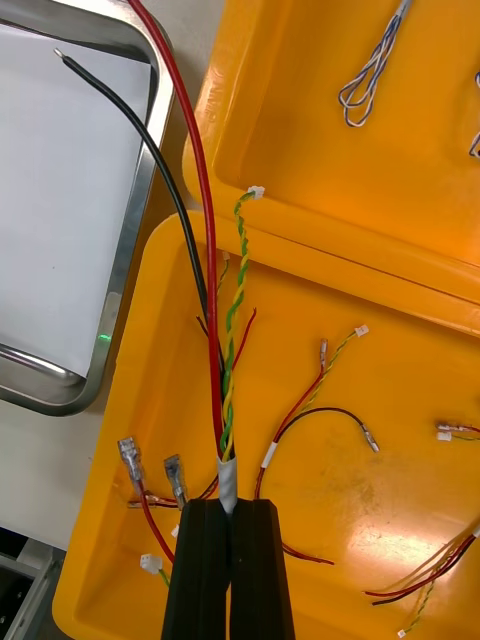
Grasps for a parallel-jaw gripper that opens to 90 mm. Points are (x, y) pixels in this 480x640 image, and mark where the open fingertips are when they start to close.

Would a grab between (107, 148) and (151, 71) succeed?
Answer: Yes

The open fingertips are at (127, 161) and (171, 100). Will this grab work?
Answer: No

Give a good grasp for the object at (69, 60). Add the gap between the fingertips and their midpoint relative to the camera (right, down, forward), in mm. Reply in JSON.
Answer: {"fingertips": [[92, 127], [136, 66]], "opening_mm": 44, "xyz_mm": [-71, -134, 237]}

